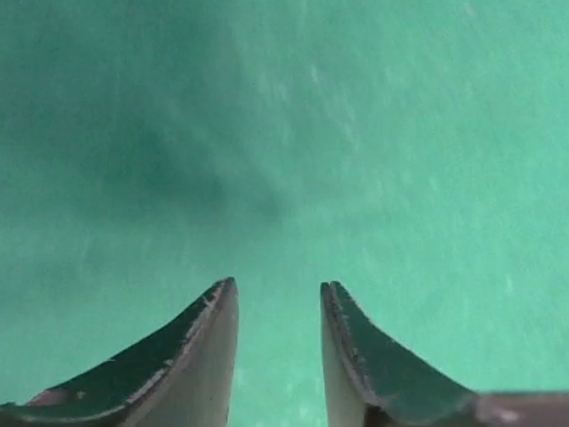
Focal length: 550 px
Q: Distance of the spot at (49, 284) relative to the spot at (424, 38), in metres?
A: 0.134 metres.
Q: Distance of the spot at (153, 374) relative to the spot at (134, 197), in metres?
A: 0.084 metres.
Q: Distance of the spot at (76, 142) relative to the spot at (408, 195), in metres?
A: 0.113 metres.
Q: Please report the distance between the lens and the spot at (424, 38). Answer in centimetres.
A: 16.4 centimetres.
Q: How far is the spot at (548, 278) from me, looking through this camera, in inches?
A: 9.2 inches.
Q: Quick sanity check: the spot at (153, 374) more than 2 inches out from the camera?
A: Yes.
